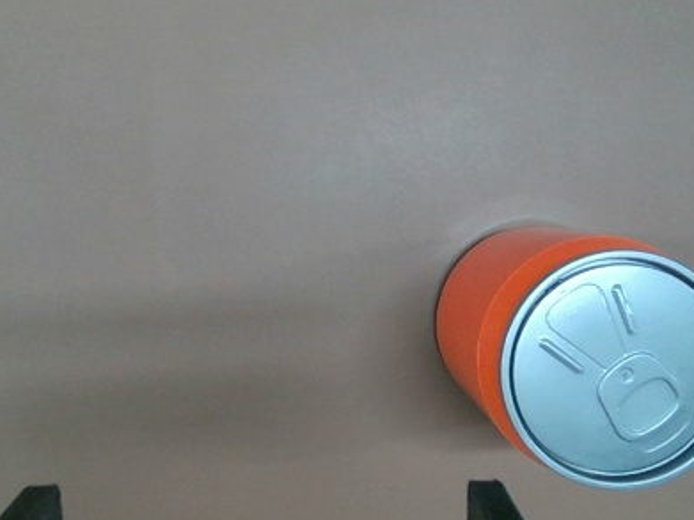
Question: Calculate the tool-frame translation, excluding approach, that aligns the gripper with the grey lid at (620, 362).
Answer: right by 22.5 centimetres, down by 5.8 centimetres

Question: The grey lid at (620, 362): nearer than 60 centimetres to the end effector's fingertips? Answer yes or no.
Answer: yes

